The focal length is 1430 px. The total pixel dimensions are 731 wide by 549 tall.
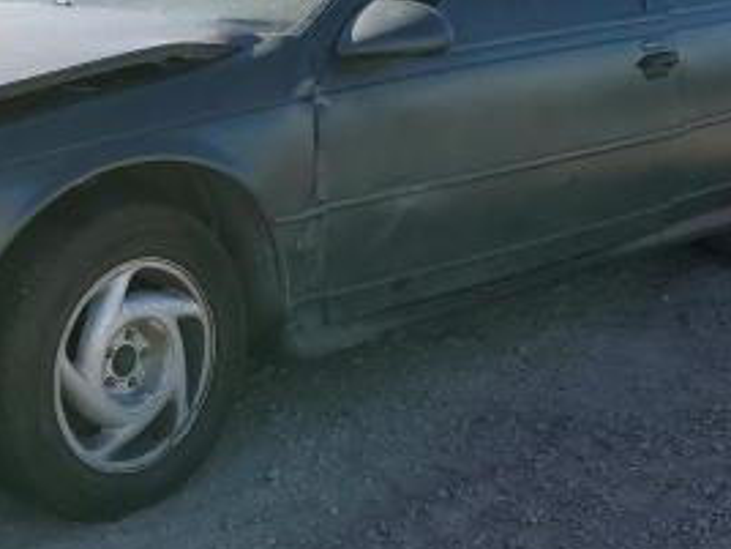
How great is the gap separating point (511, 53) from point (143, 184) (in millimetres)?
1300

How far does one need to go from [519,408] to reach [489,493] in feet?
1.89

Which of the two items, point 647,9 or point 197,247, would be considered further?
point 647,9

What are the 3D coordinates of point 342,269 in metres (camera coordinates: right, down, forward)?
(-0.06, -0.01, 3.71)

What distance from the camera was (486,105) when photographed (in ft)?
13.2

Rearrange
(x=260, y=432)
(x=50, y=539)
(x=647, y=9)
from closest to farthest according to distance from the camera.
(x=50, y=539)
(x=260, y=432)
(x=647, y=9)

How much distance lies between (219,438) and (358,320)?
0.48m

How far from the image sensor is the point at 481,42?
4.06 metres

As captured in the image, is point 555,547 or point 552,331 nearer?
point 555,547

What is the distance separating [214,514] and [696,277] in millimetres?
2680

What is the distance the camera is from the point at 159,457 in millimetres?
3368

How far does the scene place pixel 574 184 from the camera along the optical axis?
4.39 metres

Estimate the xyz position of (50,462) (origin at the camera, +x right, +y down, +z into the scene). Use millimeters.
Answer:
(-694, 416, 3116)

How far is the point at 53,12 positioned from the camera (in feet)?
12.4

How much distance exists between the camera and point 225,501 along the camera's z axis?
11.4 feet

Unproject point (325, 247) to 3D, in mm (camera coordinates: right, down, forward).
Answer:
(-102, -69, 3645)

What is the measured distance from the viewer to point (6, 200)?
2935 mm

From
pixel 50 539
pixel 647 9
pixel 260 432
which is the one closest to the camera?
pixel 50 539

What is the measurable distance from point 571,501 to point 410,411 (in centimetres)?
63

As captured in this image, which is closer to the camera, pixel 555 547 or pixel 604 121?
pixel 555 547

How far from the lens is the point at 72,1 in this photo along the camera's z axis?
158 inches

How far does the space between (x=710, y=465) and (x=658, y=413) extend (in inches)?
14.0

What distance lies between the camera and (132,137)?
10.4 feet
